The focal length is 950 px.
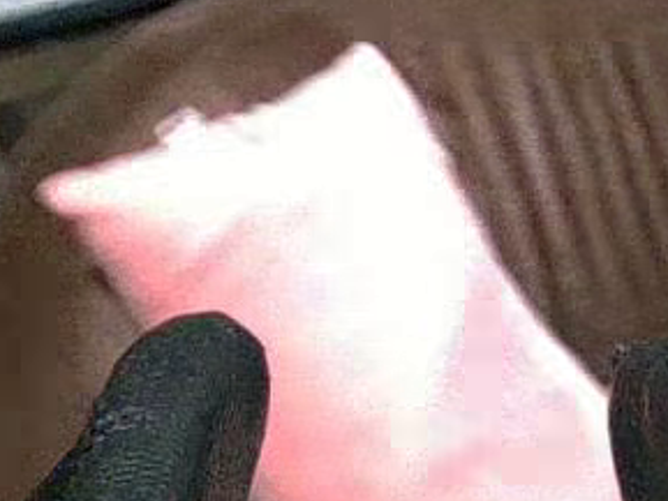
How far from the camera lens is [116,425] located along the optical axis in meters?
0.073

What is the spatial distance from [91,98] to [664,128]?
42.0 centimetres

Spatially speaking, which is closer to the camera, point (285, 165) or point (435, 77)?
point (285, 165)

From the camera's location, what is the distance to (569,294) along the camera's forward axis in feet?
2.398

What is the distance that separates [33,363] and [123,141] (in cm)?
16.5

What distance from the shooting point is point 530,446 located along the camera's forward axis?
0.522 m

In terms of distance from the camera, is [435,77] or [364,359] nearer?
[364,359]

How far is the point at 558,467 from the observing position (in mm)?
528

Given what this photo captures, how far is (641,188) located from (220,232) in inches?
14.92

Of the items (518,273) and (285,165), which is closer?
(285,165)

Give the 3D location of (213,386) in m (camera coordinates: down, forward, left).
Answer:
(0.011, 0.078, 0.010)

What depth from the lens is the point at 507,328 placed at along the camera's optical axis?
0.562 metres

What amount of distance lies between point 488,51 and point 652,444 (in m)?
0.656

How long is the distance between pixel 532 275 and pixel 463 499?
0.893 feet

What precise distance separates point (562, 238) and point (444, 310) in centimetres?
23.0

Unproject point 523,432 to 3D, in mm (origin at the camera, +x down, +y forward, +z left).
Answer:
(103, 523, -106)

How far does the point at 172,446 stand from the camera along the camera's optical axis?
0.234 feet

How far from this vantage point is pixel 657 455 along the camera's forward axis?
0.281ft

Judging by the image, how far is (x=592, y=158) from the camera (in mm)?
719

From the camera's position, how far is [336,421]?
18.95 inches

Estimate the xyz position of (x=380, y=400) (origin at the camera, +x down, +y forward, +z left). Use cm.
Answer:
(7.9, 48.7, -2.4)
